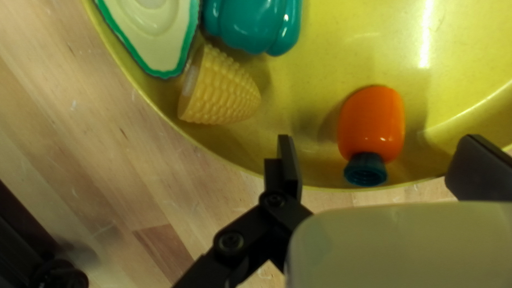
Looking at this picture, how long is the orange toy food at pixel (x=372, y=123) in inches?
=> 2.1 inches
How far back from the lens is the avocado at pixel (x=154, y=32) in inches?
=> 5.0 inches
Which is nearer in depth, the orange toy food at pixel (x=372, y=123) or the green pepper at pixel (x=254, y=24)?
=> the green pepper
